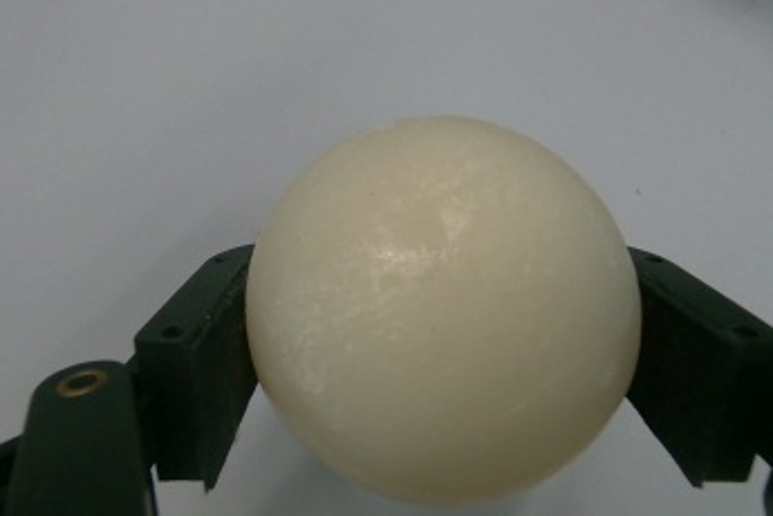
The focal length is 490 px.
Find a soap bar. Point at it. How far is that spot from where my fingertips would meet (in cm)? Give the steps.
Where the fingertips would meet: at (420, 279), depth ~ 11.4 cm
Soap bar: at (442, 290), depth ~ 6.4 cm
Forward = object depth - fingertip depth = 6.4 - 11.4 = -5.0 cm
Right of the fingertips ~ -0.1 cm
Down from the fingertips ~ -0.2 cm
Distance = sqrt(forward**2 + right**2 + down**2) = sqrt((-5.0)**2 + (-0.1)**2 + (-0.2)**2) = 5.0 cm
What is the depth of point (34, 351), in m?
0.15
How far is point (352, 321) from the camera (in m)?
0.06
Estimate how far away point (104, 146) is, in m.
0.17
